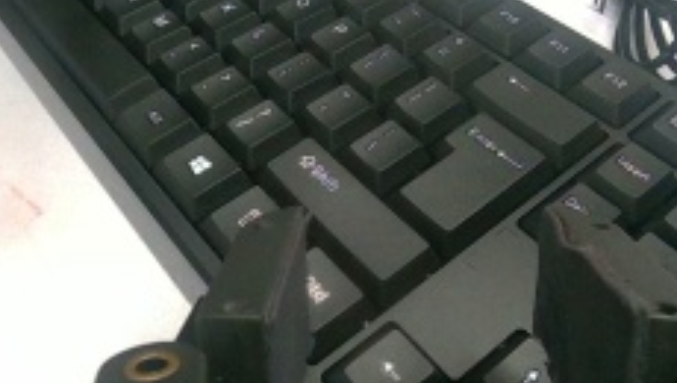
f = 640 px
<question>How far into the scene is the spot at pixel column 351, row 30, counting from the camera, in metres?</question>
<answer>~0.190 m</answer>
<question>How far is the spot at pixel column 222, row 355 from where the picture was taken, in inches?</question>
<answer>~2.8 in</answer>
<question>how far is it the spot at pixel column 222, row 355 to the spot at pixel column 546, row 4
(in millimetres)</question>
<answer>~200 mm</answer>
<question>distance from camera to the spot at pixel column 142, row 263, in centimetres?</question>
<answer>~16.8 cm</answer>
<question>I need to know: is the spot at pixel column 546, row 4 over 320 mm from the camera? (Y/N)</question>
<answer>N</answer>
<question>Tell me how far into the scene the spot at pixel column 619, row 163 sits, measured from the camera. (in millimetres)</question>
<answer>~149 mm</answer>
